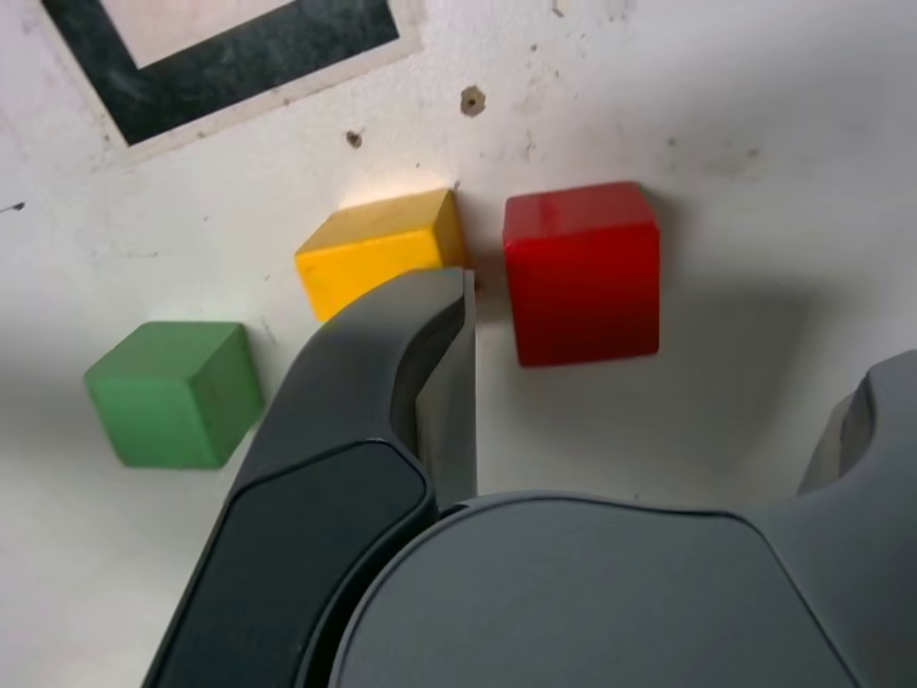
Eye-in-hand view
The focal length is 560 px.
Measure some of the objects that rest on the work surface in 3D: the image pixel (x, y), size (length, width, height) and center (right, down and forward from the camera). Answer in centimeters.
1. red cube: [583, 264], [4.1, 3.9, 4.0], [3.6, -2.3, 17.0] cm
2. green cube: [169, 394], [4.1, 3.9, 4.2], [-10.2, 1.6, 20.9] cm

